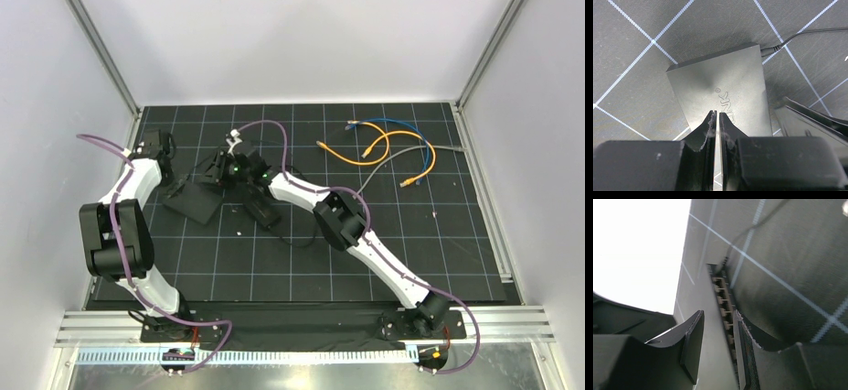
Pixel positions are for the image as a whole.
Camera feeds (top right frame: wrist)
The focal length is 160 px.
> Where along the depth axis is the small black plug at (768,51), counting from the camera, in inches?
6.9 inches.
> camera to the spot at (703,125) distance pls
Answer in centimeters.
10.6 centimeters.
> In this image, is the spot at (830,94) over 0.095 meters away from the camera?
Yes.
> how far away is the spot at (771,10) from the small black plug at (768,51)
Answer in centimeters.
4.4 centimeters.
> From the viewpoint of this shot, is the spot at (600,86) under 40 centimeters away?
Yes.
